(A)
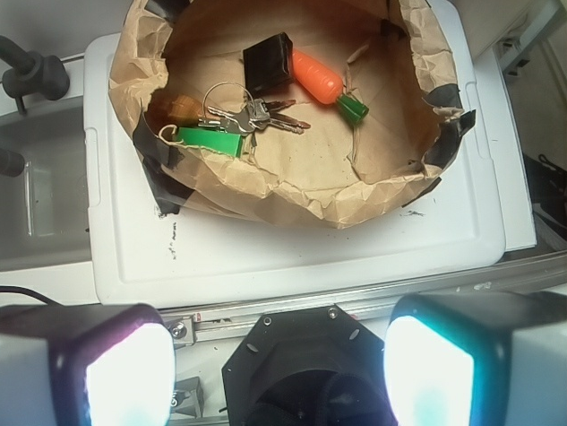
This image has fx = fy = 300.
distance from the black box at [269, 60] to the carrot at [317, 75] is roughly 0.05 metres
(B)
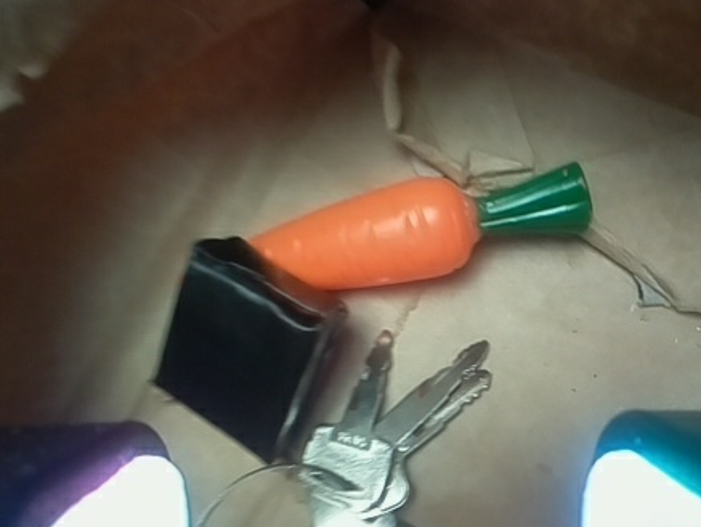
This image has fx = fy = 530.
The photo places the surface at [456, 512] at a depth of 0.15 metres.
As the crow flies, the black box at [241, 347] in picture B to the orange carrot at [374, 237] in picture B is 0.05 metres.
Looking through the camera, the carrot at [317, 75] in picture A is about 0.28 metres away.
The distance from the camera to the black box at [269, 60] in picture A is 0.28 metres.
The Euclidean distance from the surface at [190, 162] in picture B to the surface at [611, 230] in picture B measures 0.14 metres.
